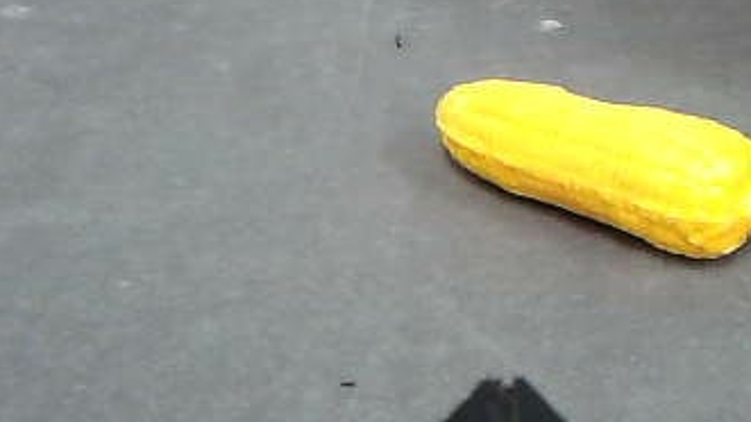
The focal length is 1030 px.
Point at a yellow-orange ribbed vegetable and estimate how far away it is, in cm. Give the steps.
Position in the image: (679, 180)
Opposite edges: (586, 213), (622, 106)
Apparent span = √((622 − 586)² + (213 − 106)²) = 113 px
Actual span ≈ 3.9 cm
Depth = focal length × actual span / apparent span = 1030 × 3.9 / 113 = 35.5 cm
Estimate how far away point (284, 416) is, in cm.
29.7
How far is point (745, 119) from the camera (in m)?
0.429
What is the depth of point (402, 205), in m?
0.387
